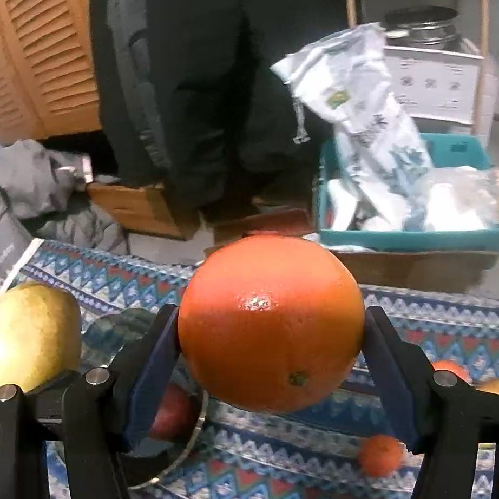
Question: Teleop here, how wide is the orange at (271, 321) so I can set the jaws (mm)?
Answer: 59 mm

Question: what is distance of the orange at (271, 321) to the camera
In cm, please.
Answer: 9 cm

